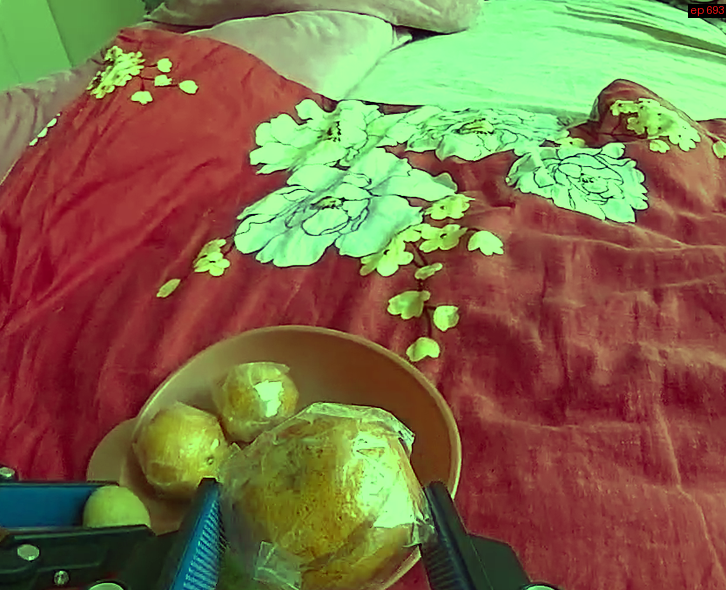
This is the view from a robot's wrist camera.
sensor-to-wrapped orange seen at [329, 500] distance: 9.4 centimeters
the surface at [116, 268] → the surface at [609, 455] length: 36.5 centimeters
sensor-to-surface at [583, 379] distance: 21.8 centimeters
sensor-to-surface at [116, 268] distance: 39.1 centimeters
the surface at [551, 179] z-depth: 35.2 centimeters
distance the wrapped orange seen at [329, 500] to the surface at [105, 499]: 11.3 centimeters
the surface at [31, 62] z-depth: 220.8 centimeters
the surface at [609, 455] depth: 18.7 centimeters
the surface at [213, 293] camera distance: 32.2 centimeters
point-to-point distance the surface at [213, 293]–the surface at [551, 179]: 23.9 centimeters
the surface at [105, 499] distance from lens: 16.2 centimeters
